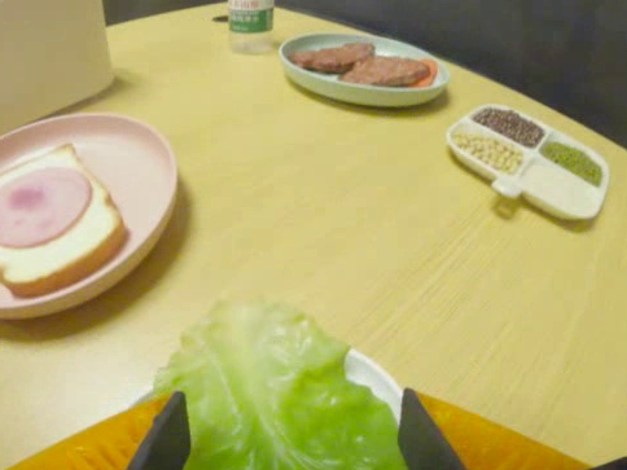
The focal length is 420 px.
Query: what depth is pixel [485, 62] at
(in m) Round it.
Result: 0.60
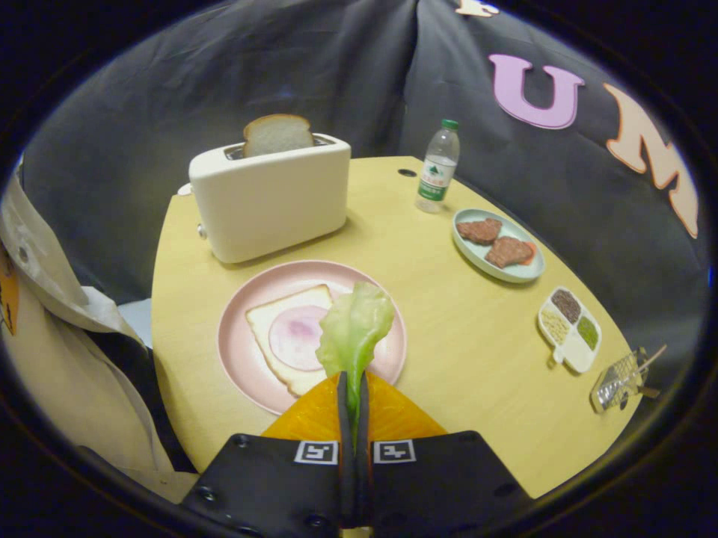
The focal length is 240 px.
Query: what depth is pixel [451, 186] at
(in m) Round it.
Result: 0.63
